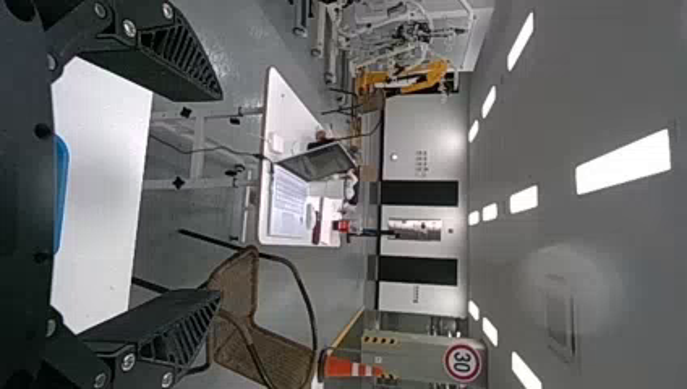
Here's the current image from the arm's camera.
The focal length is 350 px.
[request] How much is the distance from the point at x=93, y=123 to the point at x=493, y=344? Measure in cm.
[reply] 723.2cm
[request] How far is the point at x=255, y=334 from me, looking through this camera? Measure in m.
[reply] 1.629m
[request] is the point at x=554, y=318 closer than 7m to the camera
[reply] Yes
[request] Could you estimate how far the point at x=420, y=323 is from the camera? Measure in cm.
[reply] 913.9cm
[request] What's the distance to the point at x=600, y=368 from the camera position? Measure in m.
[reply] 2.894m
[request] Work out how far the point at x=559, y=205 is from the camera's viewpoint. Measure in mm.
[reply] 3793mm
